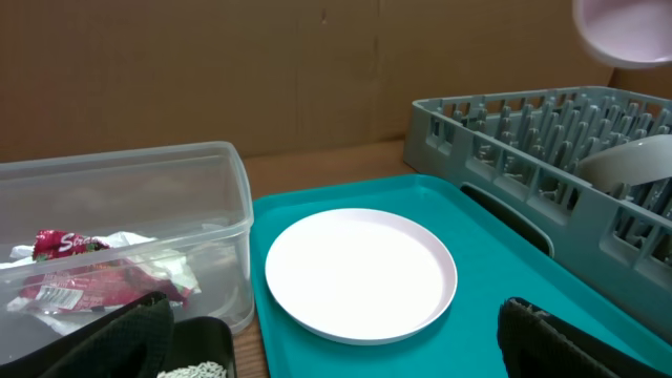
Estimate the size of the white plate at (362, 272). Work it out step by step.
Actual size ≈ 18.3 cm
Edge pixels: (266, 276), (456, 276)
Apparent size = 456 - 266 = 190 px
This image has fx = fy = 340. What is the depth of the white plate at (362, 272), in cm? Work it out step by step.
Depth = focal length * actual size / apparent size = 340 * 18.3 / 190 = 32.7 cm
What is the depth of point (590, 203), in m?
0.325
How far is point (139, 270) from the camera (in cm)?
23.9
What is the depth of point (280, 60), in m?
0.552
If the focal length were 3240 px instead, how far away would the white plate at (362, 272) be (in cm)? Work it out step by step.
Depth = focal length * actual size / apparent size = 3240 * 18.3 / 190 = 312.1 cm
